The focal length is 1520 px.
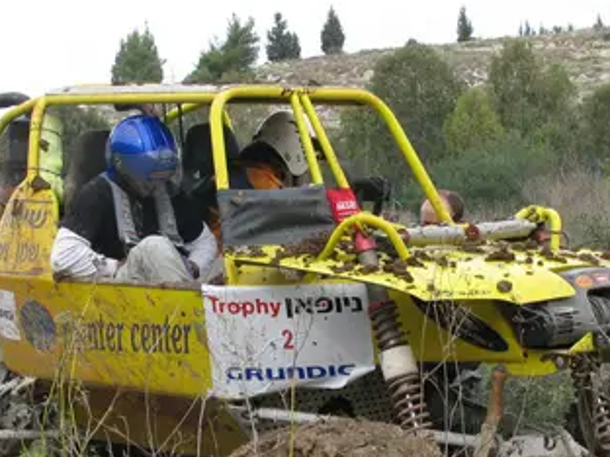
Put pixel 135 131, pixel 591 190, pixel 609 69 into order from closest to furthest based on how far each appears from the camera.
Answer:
1. pixel 135 131
2. pixel 591 190
3. pixel 609 69

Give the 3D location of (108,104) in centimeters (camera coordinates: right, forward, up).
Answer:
(-81, 624, 51)

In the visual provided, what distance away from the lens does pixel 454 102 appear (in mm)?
34873

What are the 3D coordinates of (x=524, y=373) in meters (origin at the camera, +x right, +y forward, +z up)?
(0.74, 5.11, -0.49)

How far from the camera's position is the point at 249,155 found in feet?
21.5

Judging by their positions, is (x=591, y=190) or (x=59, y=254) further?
(x=591, y=190)

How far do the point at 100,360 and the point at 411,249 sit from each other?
129cm

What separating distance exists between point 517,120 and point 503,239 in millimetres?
28396

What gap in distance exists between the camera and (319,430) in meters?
4.69

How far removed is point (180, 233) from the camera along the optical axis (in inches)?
260

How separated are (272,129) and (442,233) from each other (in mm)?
1127

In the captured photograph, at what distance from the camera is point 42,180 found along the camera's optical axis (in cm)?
629

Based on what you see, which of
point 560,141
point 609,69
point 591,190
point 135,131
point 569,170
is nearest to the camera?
point 135,131

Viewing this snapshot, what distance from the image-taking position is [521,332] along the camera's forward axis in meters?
5.04

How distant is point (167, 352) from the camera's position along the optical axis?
18.4 feet

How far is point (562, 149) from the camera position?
27533mm

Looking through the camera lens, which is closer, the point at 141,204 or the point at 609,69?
the point at 141,204

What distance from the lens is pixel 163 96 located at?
6041mm

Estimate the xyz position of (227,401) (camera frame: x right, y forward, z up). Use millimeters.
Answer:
(-278, 5457, -622)

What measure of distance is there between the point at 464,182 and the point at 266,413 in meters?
16.3

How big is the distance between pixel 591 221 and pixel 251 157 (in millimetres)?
6928

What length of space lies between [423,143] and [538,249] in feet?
83.0

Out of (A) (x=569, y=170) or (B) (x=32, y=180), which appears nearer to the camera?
(B) (x=32, y=180)
